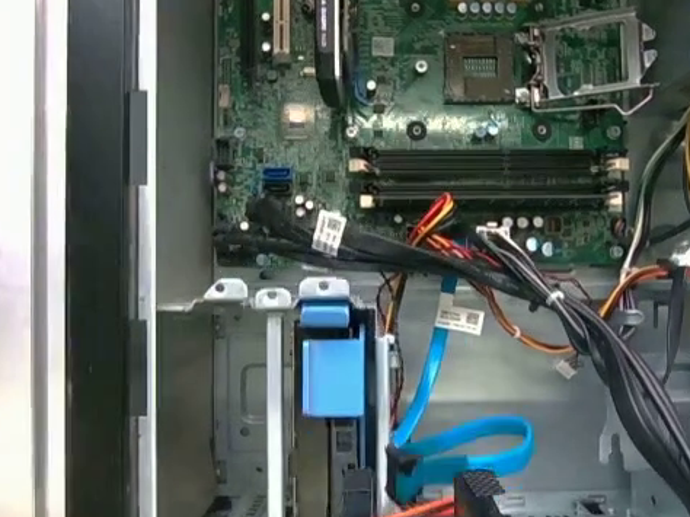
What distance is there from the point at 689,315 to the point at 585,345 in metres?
0.051

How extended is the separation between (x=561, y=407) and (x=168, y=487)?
231mm

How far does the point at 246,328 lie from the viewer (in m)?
0.357

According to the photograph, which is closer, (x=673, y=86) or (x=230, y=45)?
(x=673, y=86)

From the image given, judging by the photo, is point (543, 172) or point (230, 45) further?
point (230, 45)

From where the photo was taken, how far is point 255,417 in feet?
1.163

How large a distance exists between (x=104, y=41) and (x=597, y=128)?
272 millimetres

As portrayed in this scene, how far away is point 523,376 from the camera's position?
350 millimetres

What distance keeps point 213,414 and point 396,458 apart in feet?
0.567

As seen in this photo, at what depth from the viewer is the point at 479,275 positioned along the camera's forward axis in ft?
0.917

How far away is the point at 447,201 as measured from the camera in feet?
0.923

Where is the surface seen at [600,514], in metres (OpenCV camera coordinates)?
(0.151, 0.152, 0.328)

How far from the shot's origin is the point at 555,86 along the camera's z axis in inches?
13.16

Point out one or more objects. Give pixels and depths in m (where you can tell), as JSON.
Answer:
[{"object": "blue data cable", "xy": [463, 440]}, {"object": "motherboard", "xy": [500, 6], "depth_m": 0.340}]

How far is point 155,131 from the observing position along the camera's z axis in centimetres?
20.2

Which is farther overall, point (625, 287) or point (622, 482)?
point (622, 482)

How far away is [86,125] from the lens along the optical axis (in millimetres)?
192

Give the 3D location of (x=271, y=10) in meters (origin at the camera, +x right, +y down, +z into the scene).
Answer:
(-0.043, -0.146, 0.347)
